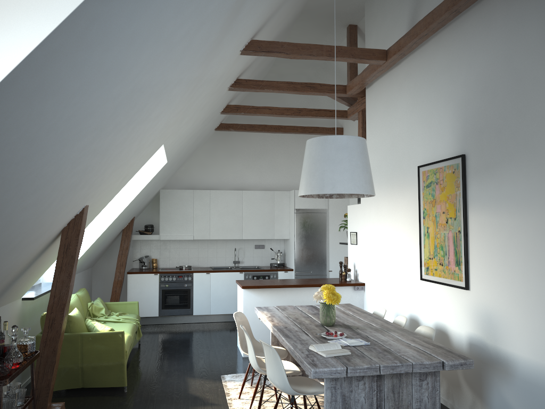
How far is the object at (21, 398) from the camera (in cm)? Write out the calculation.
Edges: (20, 388), (20, 407)
Actual size ~ 14.2 cm
Size in pixels = 407 - 388 = 19 px
Focal length ~ 470 px
Distance from the camera = focal length * actual size / size in pixels = 470 * 14.2 / 19 = 351.3 cm
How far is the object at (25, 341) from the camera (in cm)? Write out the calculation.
Edges: (26, 327), (26, 357)
Actual size ~ 22.0 cm
Size in pixels = 357 - 327 = 30 px
Distance from the camera = focal length * actual size / size in pixels = 470 * 22.0 / 30 = 344.7 cm
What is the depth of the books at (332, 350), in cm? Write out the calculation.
Edges: (309, 346), (350, 353)
Actual size ~ 30.1 cm
Size in pixels = sqrt((350 - 309)**2 + (353 - 346)**2) = 42 px
Distance from the camera = focal length * actual size / size in pixels = 470 * 30.1 / 42 = 336.8 cm
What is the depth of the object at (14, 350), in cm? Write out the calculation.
Edges: (11, 327), (19, 366)
Actual size ~ 27.3 cm
Size in pixels = sqrt((19 - 11)**2 + (366 - 327)**2) = 40 px
Distance from the camera = focal length * actual size / size in pixels = 470 * 27.3 / 40 = 320.8 cm
